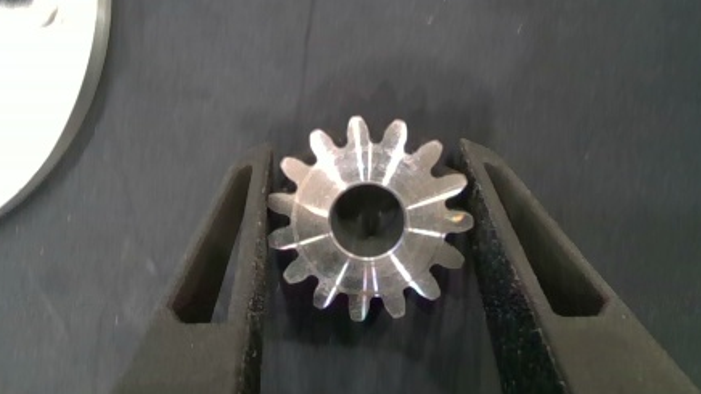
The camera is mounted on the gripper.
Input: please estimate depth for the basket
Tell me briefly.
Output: The camera can't see the basket from here.
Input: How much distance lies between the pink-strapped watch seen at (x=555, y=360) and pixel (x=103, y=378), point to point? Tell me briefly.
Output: I can't tell, because I don't see any pink-strapped watch.
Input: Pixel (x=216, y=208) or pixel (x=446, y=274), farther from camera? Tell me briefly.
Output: For pixel (x=216, y=208) versus pixel (x=446, y=274), the deeper object is pixel (x=446, y=274).
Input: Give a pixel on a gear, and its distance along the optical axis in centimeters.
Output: (x=368, y=214), 11.8 centimeters
